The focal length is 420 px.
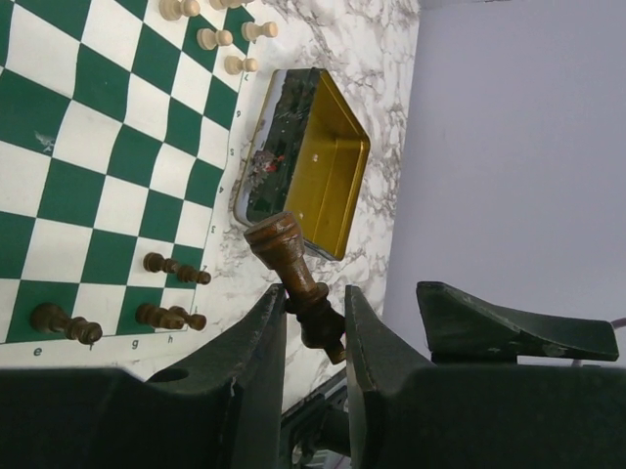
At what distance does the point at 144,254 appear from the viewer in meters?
0.330

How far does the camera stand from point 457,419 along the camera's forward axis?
3.1 centimetres

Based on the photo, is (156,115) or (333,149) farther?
(333,149)

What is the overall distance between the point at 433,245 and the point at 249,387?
87.0 centimetres

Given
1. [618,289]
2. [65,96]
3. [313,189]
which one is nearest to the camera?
[65,96]

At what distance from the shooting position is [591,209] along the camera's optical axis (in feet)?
2.477

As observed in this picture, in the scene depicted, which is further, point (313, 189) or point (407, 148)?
point (407, 148)

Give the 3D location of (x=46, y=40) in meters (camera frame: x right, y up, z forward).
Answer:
(-0.151, 0.110, 0.247)

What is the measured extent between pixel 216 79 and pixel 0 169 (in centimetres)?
18.8

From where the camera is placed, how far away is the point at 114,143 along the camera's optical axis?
0.294 meters

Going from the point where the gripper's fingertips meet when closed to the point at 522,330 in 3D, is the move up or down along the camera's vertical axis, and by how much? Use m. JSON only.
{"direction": "down", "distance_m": 0.029}

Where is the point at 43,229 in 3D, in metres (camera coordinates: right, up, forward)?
(-0.161, 0.003, 0.261)

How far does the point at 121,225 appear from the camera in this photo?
1.013 ft

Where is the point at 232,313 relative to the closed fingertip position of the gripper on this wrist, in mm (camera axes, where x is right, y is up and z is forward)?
(-84, -61, 292)

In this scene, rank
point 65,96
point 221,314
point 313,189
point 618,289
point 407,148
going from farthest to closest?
point 407,148, point 618,289, point 313,189, point 221,314, point 65,96

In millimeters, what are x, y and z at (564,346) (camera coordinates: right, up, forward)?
(134, -60, 216)

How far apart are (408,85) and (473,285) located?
43.3cm

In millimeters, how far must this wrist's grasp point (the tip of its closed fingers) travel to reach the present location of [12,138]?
203

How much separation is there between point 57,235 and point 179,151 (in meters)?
0.113

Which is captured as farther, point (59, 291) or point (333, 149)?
point (333, 149)

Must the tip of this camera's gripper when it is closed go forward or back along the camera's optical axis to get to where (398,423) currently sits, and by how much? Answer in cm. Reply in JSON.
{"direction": "back", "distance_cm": 11.2}

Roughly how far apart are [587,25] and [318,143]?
1.980 feet

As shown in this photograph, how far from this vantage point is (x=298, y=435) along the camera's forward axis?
0.597 metres

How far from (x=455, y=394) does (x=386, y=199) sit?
2.690 ft

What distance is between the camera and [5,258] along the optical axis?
0.245m

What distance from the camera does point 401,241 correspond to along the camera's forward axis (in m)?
0.927

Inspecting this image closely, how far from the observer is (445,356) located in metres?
0.246
